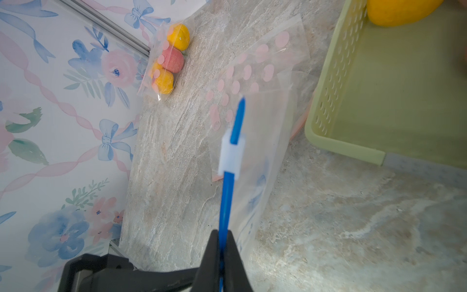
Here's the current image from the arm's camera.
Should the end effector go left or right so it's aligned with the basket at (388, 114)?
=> right
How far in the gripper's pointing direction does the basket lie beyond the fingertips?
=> roughly 132 millimetres
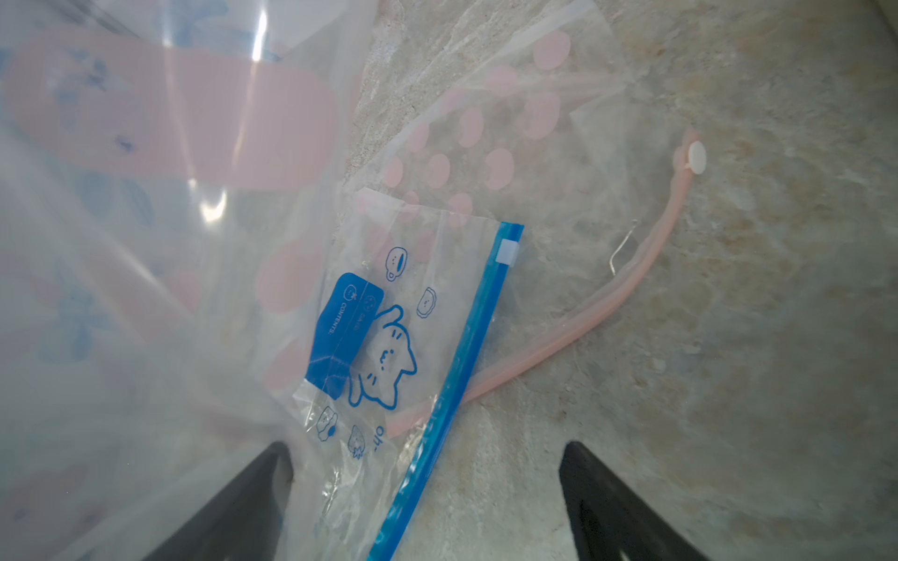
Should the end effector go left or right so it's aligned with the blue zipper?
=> right
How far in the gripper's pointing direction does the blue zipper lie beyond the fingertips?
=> roughly 134 millimetres
